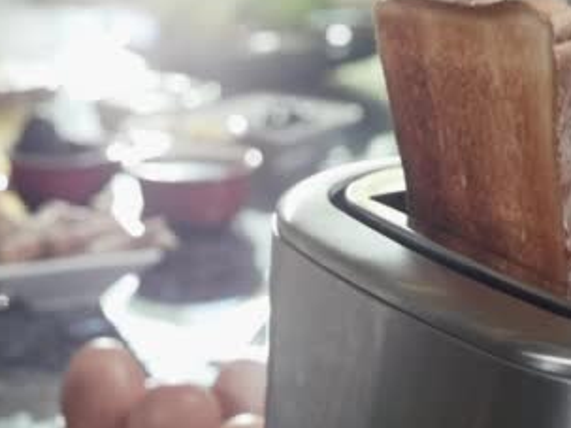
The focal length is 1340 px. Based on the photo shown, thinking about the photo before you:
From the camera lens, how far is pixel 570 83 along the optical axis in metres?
0.49

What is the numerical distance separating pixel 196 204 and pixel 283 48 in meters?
0.67

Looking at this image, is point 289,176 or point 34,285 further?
point 289,176

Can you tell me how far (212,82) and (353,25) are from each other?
11.7 inches

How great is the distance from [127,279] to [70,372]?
299 millimetres

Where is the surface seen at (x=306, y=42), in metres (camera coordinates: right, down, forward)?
(0.03, -0.24, 1.86)

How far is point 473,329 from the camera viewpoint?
45cm

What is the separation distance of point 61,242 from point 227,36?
2.96 feet

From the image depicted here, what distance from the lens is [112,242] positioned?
1.04 m

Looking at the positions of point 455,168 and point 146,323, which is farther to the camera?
point 146,323

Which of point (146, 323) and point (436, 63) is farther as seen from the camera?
point (146, 323)

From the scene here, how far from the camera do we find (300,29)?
2.04 meters

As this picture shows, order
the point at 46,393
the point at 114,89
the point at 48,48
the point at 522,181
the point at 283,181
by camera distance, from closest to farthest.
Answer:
the point at 522,181
the point at 46,393
the point at 283,181
the point at 114,89
the point at 48,48

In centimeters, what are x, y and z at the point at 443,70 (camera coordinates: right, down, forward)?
(7, -6, 55)

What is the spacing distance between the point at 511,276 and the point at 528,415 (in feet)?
0.27

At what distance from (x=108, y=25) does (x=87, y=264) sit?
1.61 m

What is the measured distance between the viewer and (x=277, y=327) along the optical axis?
0.56m

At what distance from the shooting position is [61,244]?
3.36 feet

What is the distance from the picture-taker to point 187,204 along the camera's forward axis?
46.6 inches

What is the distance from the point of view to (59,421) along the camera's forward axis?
2.49 feet

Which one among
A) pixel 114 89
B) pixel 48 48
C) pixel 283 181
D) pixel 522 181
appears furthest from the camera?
pixel 48 48

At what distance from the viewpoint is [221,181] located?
1182 millimetres

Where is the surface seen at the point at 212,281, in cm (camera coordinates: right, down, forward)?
(-6, 5, 105)
